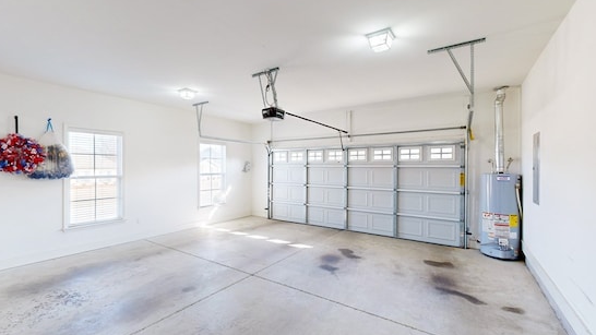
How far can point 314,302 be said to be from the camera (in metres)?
3.00

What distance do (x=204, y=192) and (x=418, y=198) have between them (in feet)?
16.6

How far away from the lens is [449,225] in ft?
17.6

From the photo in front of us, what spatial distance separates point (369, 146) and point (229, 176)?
3.85 m

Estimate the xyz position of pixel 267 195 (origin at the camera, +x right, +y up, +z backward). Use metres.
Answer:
(-0.90, -0.84, -7.90)

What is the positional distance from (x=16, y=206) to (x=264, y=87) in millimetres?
4179

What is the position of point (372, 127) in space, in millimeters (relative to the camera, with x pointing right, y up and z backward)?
(1679, 915, -6181)

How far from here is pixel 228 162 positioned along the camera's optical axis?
750cm

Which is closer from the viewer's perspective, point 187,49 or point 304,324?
point 304,324

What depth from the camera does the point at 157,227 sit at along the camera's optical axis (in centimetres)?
575

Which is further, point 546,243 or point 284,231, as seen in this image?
point 284,231

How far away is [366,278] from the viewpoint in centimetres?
368

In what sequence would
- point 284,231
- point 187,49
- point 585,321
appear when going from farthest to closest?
point 284,231 > point 187,49 > point 585,321

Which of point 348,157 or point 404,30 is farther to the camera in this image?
point 348,157

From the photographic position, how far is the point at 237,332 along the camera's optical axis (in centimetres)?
244

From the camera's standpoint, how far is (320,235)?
6.04 meters

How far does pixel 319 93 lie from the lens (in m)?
4.98

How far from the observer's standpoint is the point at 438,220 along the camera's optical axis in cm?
545

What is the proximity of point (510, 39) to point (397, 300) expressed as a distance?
10.2 feet

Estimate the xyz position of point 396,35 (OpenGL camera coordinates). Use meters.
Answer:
(1.02, 1.37, -2.84)

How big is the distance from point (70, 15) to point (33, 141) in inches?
106

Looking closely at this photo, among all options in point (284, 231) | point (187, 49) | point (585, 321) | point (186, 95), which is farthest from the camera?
point (284, 231)

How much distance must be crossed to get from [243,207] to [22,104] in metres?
5.28
